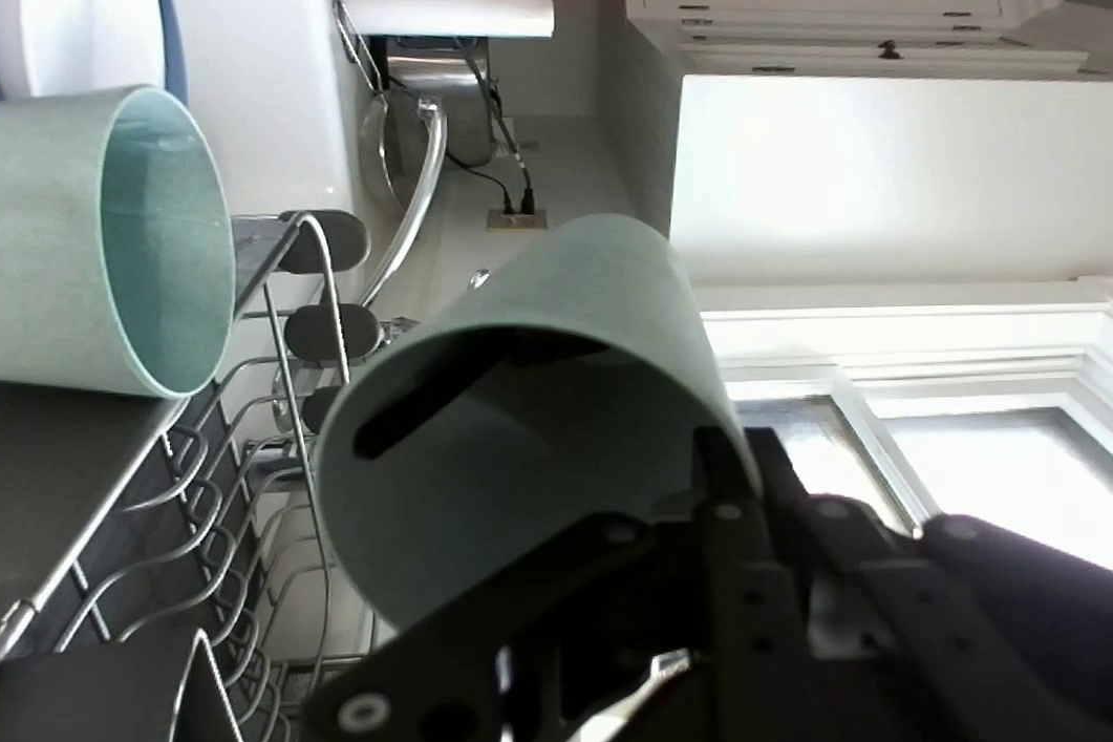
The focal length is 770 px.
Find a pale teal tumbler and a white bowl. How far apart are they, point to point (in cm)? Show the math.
Pale teal tumbler: at (77, 237), depth ≈ 18.9 cm
White bowl: at (44, 45), depth ≈ 28.4 cm
Difference in the image plane ≈ 11.7 cm
Depth difference = 28.4 − 18.9 = 9.5 cm
Distance = √(difference in the image plane² + depth difference²) = √(11.7² + 9.5²) = 15.1 cm
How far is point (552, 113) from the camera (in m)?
2.39
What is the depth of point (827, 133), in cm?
120.7
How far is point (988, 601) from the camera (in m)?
0.11
